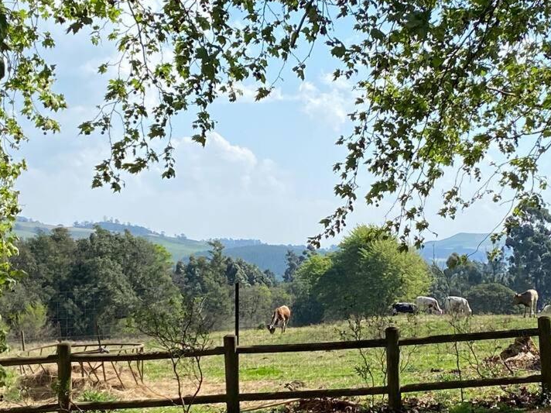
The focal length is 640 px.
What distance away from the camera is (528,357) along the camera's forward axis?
1200 centimetres

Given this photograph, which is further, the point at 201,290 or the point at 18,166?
the point at 201,290

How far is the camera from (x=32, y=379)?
13.1 metres

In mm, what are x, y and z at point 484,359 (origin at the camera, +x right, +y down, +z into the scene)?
(3801, 2777, 11725)

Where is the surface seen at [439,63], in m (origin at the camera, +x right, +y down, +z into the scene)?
(1.61, -1.40, 6.25)

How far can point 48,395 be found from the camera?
12.5 meters

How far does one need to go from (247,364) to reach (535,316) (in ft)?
48.9

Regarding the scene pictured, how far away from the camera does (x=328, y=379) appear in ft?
42.2

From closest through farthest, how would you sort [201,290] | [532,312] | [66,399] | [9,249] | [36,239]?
[9,249], [66,399], [532,312], [36,239], [201,290]

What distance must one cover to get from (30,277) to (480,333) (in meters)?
46.9

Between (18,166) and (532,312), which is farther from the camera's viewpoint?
(532,312)

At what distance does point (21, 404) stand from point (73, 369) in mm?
5637

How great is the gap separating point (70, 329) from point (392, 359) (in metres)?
45.6

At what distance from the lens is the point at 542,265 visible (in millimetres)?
77958

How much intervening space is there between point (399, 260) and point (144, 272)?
74.8ft

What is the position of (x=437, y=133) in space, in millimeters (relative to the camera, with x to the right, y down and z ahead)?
(1642, -737, 6477)

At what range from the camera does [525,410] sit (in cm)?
746

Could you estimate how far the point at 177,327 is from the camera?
796 cm

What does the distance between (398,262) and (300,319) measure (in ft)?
74.2

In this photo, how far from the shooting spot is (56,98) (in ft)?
25.9

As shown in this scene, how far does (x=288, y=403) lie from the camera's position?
8383 millimetres

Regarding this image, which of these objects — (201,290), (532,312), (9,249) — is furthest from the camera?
(201,290)
